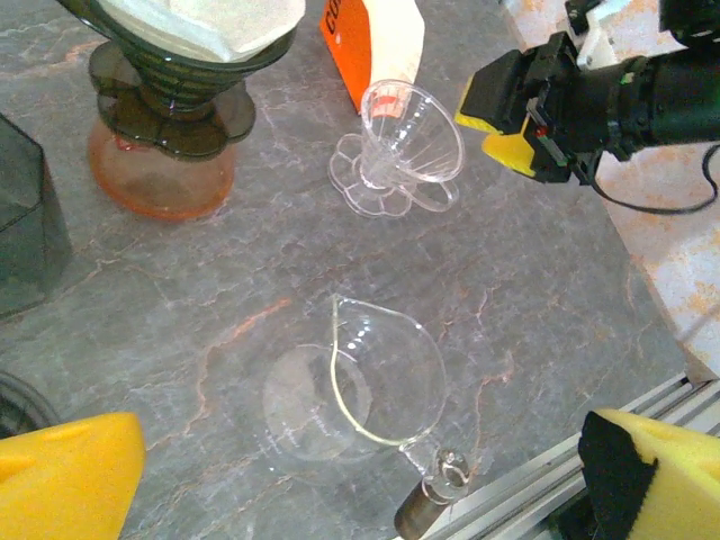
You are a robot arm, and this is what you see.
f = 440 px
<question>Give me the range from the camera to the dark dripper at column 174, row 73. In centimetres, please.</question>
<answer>Approx. 21.1cm.</answer>
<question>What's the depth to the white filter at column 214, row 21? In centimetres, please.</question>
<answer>Approx. 19.3cm.</answer>
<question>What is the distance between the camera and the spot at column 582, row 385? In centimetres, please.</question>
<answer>Approx. 47.8cm.</answer>
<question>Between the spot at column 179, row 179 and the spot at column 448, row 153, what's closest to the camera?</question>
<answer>The spot at column 179, row 179.</answer>
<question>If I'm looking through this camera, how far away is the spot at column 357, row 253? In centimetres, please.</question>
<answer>Approx. 40.6cm.</answer>
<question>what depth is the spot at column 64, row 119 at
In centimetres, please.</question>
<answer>Approx. 32.8cm.</answer>
